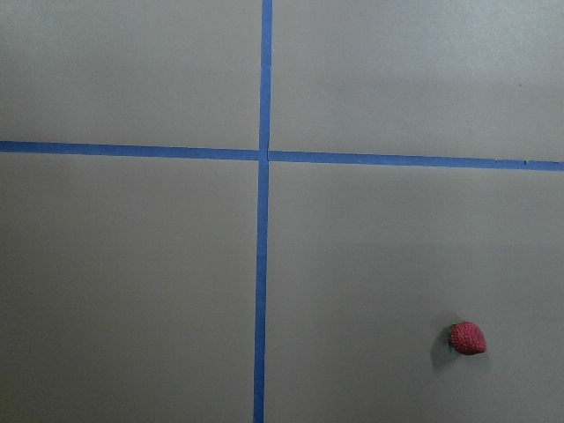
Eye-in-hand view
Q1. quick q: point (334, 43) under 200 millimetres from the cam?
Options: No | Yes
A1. No

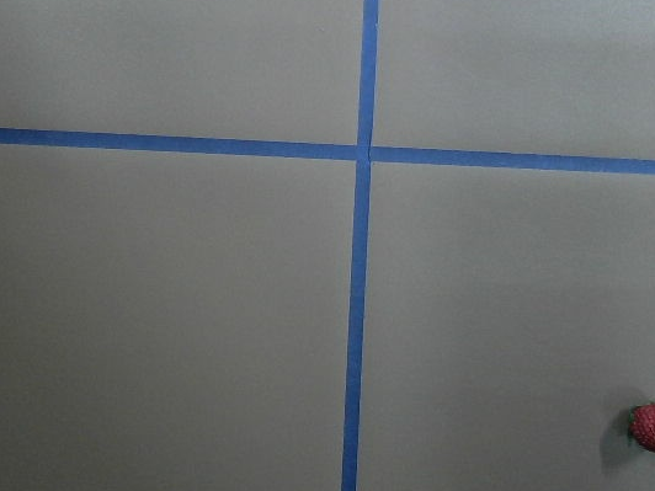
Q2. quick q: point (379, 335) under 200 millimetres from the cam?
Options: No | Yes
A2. No

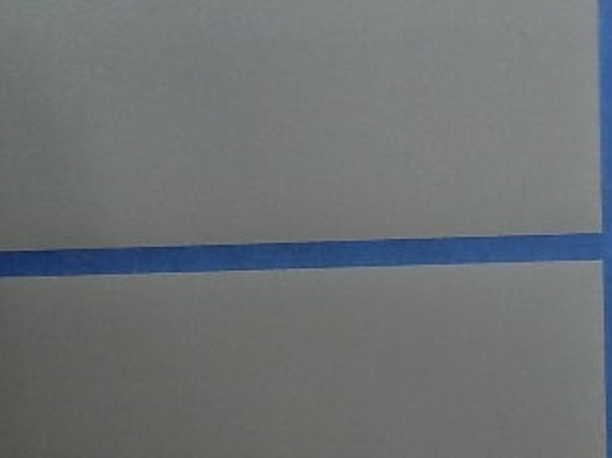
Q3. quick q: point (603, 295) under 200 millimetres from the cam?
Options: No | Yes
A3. No

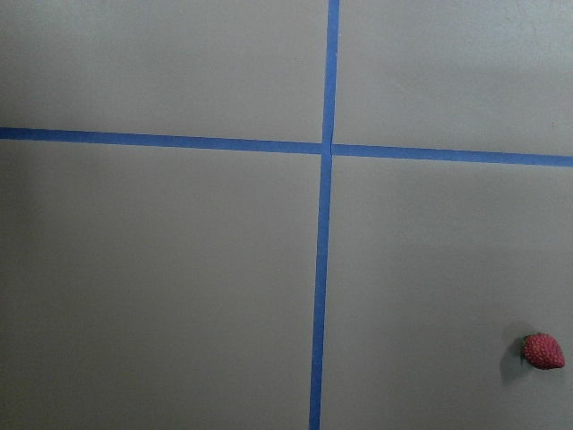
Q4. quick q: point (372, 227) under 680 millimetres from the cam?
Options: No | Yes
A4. Yes

